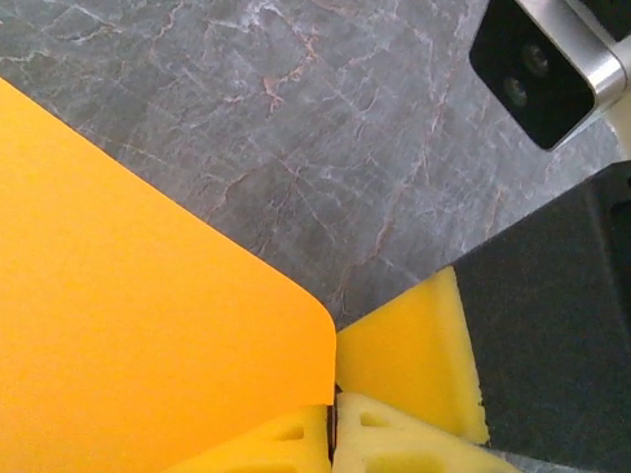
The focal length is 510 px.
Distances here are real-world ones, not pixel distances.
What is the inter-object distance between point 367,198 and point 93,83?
0.339 ft

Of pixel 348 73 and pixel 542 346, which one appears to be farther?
pixel 348 73

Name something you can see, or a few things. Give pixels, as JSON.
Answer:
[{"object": "sheet", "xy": [96, 313]}]

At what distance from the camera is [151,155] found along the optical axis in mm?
158

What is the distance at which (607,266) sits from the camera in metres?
0.10

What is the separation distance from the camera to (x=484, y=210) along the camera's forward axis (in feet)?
0.78

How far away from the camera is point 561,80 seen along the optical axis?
0.13m

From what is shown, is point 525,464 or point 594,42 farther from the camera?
point 525,464

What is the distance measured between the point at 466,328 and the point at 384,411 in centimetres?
2.6

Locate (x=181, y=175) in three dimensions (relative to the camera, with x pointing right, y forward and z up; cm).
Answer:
(-4.2, 16.2, 1.9)

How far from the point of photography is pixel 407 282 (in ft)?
0.65

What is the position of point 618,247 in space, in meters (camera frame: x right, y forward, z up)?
(0.064, 0.104, -0.002)

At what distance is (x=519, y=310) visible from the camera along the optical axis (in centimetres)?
9.8

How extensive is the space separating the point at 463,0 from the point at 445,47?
0.04 meters

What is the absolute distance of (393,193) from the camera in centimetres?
20.8

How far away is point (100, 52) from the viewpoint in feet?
0.52

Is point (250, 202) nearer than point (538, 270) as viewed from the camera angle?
No
